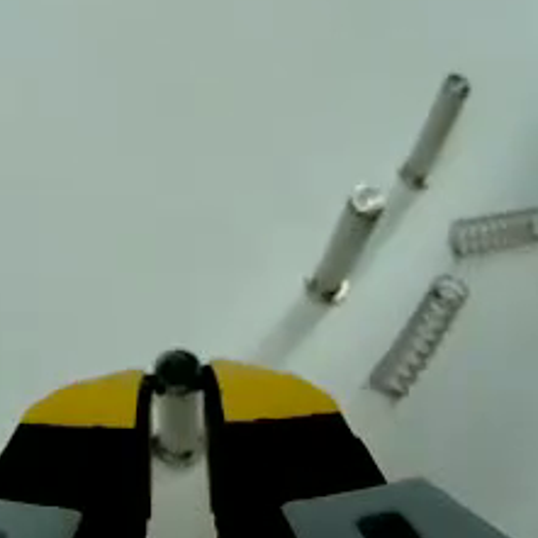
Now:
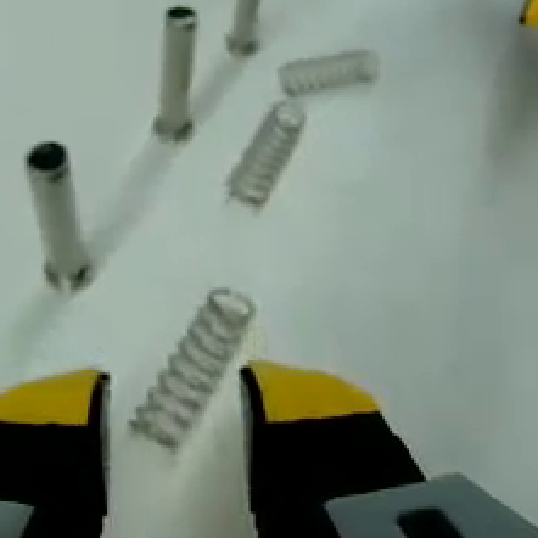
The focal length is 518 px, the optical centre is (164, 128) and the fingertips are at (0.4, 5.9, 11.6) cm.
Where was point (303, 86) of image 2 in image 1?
[471, 246]
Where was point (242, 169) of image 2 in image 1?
[392, 357]
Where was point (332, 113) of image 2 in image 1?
[495, 277]
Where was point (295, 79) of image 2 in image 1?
[465, 237]
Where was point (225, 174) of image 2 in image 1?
[372, 362]
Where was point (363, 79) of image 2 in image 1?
[534, 238]
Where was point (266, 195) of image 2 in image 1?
[411, 385]
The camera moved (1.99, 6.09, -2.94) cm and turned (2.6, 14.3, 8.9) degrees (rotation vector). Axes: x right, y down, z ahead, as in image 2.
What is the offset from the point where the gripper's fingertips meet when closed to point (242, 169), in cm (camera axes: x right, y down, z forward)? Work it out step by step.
Same point in image 1: (392, 357)
Lens distortion: too large to triangulate
Depth ≈ 19.7 cm
Right of the camera = (x − centre x) × depth / focal length = (242 − 164) × 19.7 / 518 = 3.0 cm
Down from the camera = (y − centre y) × depth / focal length = (169 − 128) × 19.7 / 518 = 1.6 cm
From the fingertips = (right, down, depth) − fingertips = (3.0, 1.6, 19.7) − (0.4, 5.9, 11.6) = (2.6, -4.3, 8.1) cm
Would the fingertips close on that exact spot? no
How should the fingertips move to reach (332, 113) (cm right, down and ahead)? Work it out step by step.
Same point in image 1: (495, 277)
Lens distortion: too large to triangulate
Depth ≈ 23.4 cm
Right of the camera ≈ 7.9 cm
Down from the camera ≈ -0.7 cm
From the fingertips = (right, down, depth) − fingertips = (7.9, -0.7, 23.4) − (0.4, 5.9, 11.6) = (7.5, -6.6, 11.8) cm
Would the fingertips close on that exact spot? no
